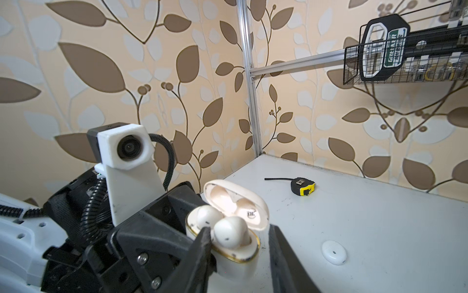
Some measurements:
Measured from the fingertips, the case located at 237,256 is 1.0cm away.
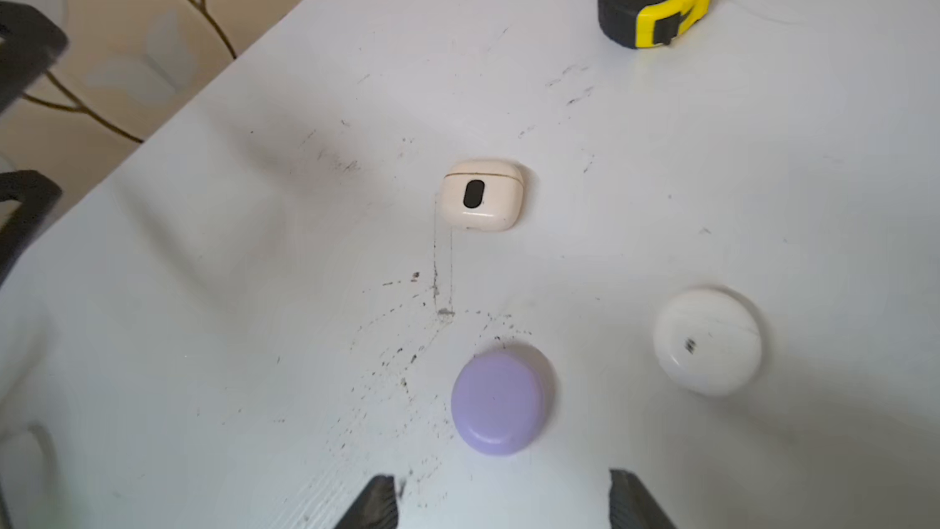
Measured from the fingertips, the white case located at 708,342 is 15.6cm away.
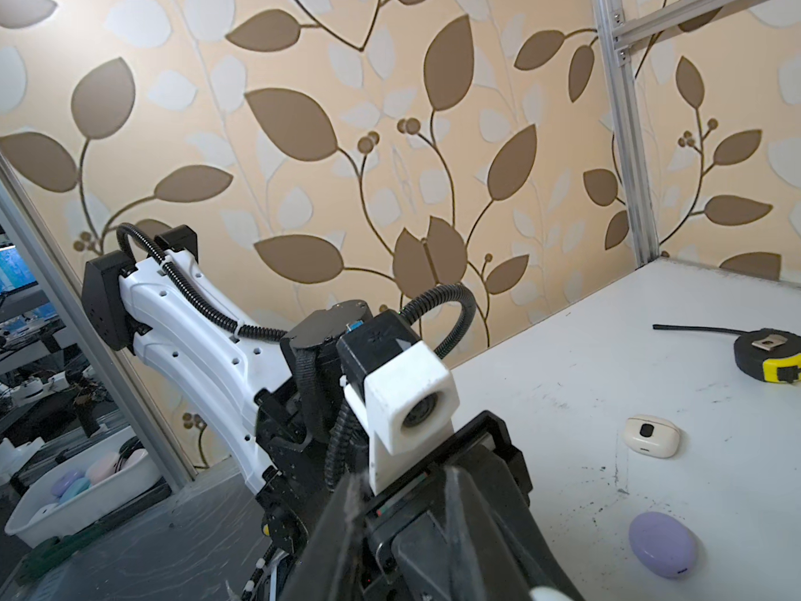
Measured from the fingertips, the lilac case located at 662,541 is 37.7cm away.
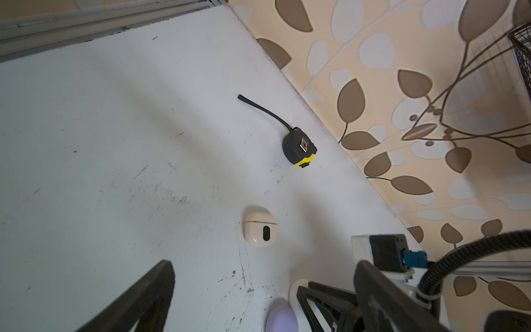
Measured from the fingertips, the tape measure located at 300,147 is 29.7cm away.
